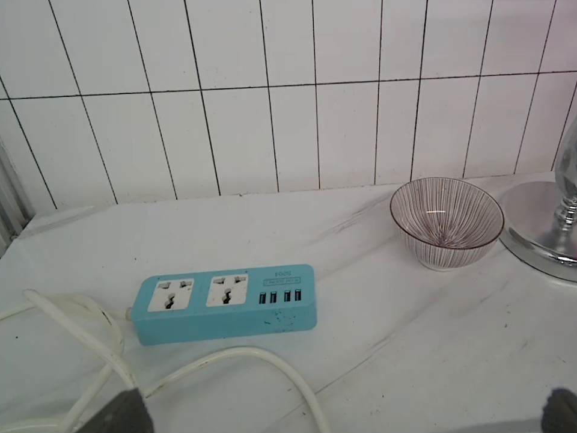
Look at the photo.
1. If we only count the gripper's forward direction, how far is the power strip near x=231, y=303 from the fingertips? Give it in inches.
About 7.9 in, forward only.
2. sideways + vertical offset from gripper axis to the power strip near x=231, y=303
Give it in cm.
It's 8.7 cm to the left and 15.6 cm down in the gripper's frame.
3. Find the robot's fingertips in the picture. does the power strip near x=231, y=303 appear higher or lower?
In the picture, the power strip near x=231, y=303 appears higher than the robot's fingertips.
